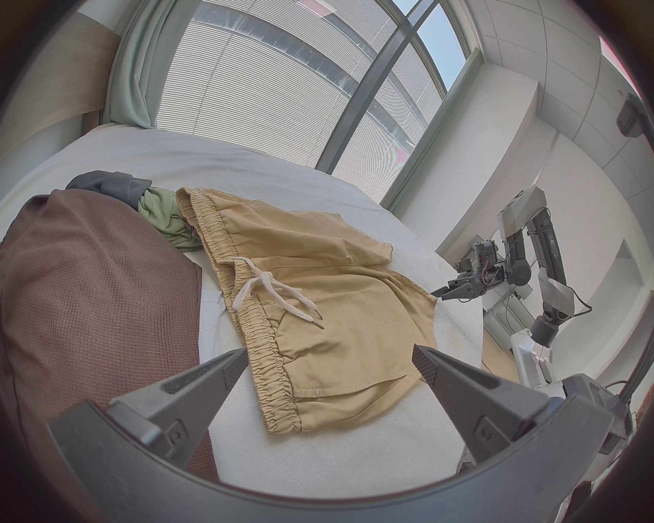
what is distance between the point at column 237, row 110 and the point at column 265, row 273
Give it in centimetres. 121.5
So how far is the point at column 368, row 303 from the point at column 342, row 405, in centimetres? 18.3
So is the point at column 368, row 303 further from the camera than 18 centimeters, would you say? yes
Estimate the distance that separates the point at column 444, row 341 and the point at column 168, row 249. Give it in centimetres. 50.3
